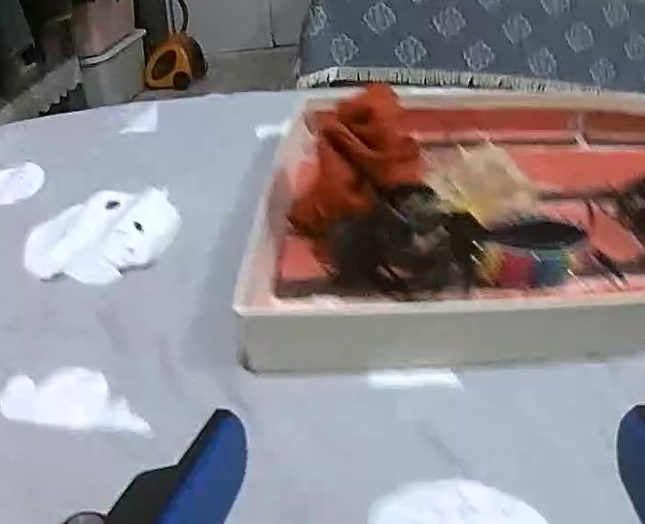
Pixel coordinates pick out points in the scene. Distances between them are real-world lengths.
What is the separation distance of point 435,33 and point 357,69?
22.1 cm

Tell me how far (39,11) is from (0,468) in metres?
2.139

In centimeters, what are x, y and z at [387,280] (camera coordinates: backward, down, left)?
(-27.0, 0.9, -3.1)

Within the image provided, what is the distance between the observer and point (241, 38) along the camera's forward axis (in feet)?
10.988

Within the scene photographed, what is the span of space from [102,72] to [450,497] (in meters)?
2.799

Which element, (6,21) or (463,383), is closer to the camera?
(463,383)

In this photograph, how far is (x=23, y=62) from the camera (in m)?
1.878

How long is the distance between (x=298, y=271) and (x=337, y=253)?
1.22 inches

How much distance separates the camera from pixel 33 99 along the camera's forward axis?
1992mm

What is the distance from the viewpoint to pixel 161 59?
9.749 ft

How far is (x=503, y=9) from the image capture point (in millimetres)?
1323

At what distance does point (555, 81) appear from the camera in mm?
1406

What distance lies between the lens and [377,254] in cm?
26.6

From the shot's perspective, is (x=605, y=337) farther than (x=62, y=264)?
No

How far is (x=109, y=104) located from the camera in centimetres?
265.7

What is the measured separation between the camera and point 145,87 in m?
2.988

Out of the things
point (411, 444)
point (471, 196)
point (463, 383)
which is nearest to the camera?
point (411, 444)

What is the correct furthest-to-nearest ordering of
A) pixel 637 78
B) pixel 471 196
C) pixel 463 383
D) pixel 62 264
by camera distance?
1. pixel 637 78
2. pixel 62 264
3. pixel 471 196
4. pixel 463 383

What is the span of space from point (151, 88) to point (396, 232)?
303.6 cm

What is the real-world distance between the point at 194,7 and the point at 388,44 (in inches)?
91.22

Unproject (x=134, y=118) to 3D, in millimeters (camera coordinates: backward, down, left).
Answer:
(-495, -128, 175)

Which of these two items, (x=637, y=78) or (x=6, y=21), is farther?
(x=6, y=21)

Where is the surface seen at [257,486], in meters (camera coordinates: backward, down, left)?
(-0.192, 0.079, 0.025)
